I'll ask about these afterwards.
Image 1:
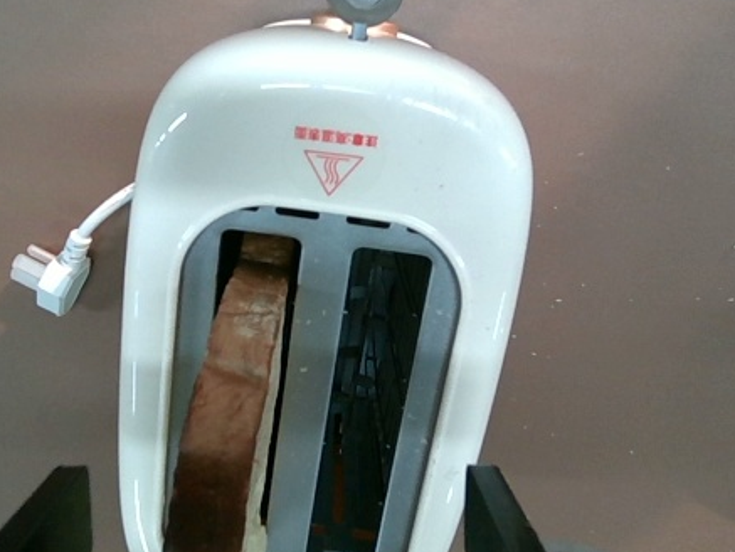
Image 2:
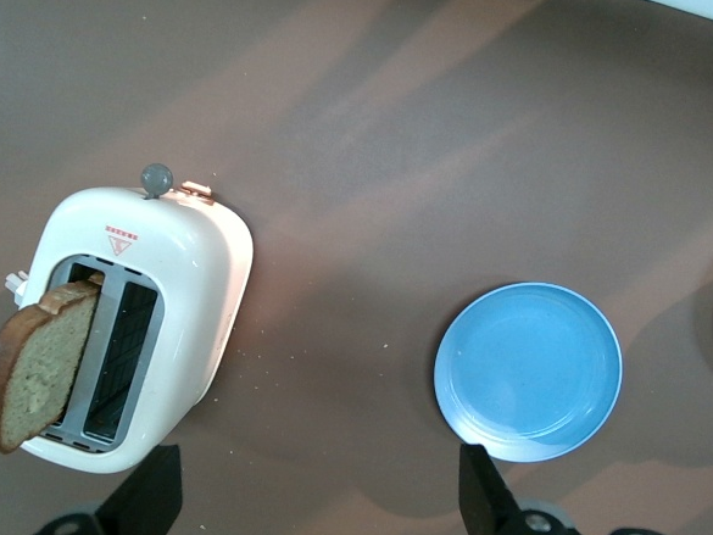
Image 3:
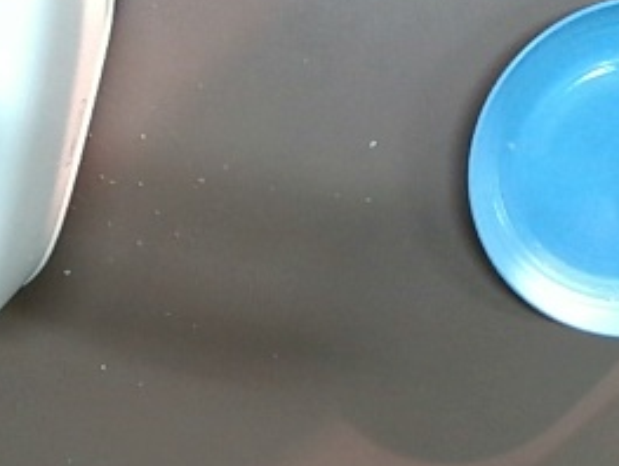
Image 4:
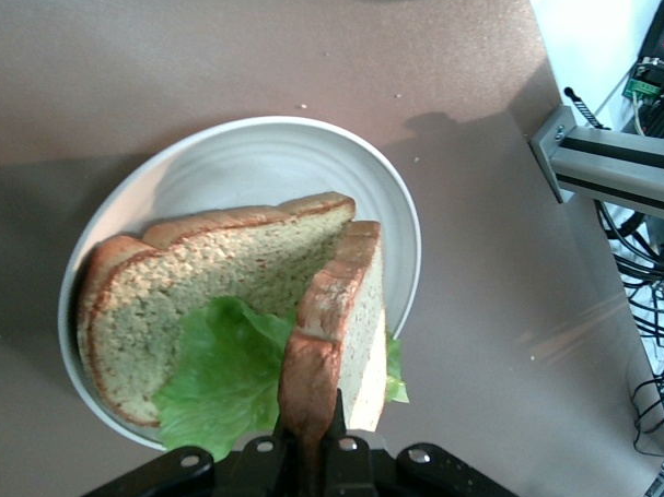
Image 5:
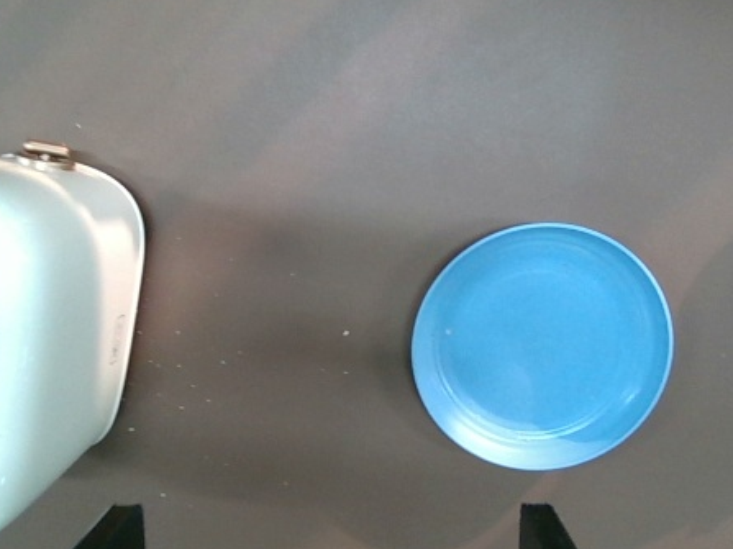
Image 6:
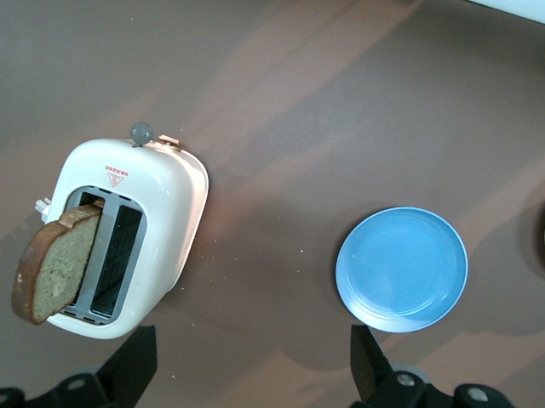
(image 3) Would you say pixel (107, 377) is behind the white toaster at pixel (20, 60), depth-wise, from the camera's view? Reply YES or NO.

YES

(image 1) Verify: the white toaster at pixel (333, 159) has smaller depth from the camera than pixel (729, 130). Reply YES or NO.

YES

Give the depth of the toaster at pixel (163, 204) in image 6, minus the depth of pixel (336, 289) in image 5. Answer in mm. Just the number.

-161

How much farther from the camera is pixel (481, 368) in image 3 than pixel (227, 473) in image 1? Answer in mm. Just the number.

433

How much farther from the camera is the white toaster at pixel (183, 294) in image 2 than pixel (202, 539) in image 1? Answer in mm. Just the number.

197

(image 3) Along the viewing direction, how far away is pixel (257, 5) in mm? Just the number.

520

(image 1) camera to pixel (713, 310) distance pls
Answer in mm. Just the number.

398

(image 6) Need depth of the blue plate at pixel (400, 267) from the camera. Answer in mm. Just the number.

519

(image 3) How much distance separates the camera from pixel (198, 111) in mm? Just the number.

534

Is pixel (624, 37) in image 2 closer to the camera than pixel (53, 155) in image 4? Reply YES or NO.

NO

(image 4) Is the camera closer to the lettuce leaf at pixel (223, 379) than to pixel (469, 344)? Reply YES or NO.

YES

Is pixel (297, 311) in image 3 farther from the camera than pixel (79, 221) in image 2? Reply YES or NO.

YES

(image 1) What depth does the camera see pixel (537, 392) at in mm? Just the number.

414

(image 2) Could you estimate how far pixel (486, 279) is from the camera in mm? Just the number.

514

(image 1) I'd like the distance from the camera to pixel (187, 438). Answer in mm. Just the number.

153

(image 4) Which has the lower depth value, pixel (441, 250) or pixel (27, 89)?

pixel (27, 89)

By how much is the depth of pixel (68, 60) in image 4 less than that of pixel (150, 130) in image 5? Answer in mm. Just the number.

314

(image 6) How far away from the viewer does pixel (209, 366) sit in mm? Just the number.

553

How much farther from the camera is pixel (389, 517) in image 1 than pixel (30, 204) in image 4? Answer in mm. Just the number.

59

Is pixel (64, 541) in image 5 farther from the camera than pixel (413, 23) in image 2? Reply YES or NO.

YES

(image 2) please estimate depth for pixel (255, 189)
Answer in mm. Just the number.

500

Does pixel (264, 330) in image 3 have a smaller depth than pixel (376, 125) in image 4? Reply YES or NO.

NO

